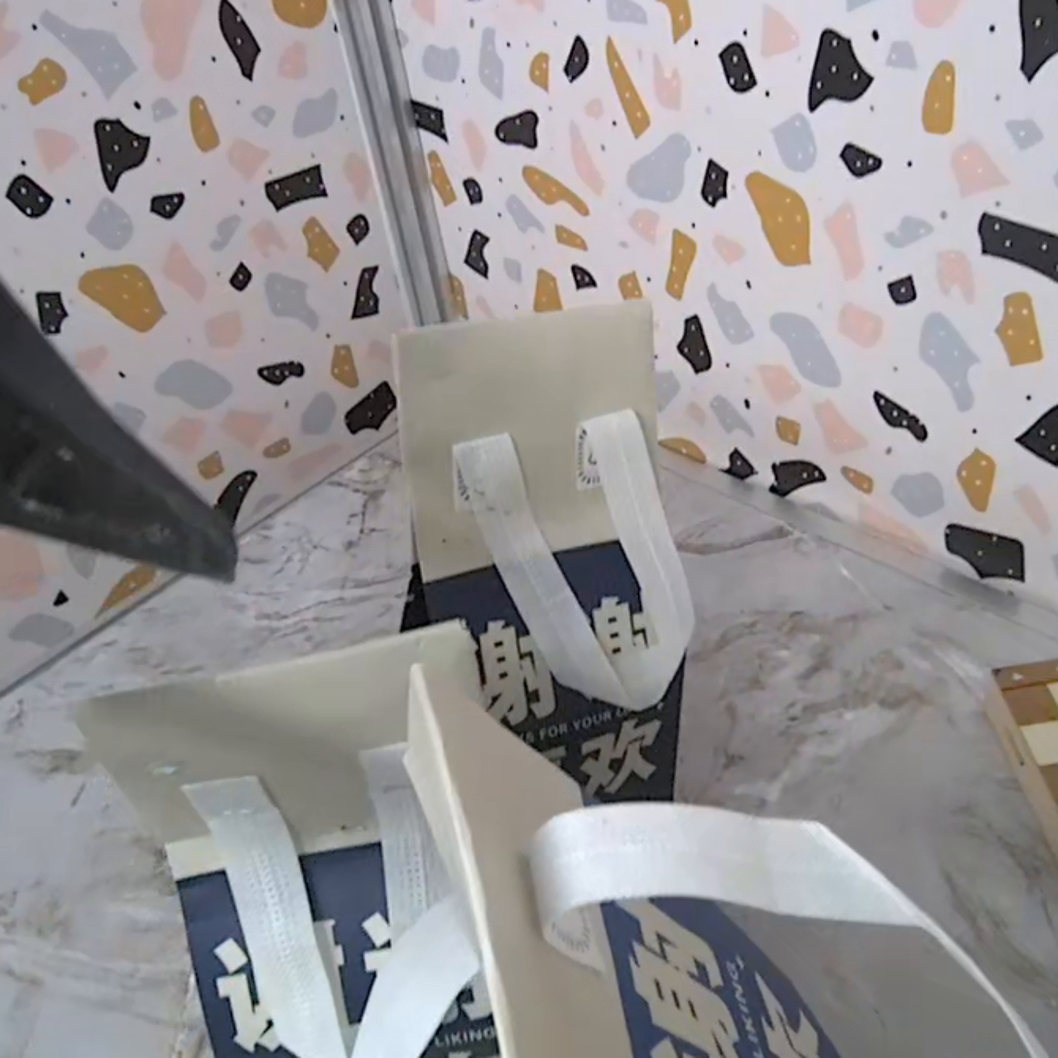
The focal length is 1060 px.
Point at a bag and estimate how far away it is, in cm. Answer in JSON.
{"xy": [550, 566], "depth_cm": 47.4}
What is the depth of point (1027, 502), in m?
0.67
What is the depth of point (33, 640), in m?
0.82
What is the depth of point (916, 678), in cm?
64.0
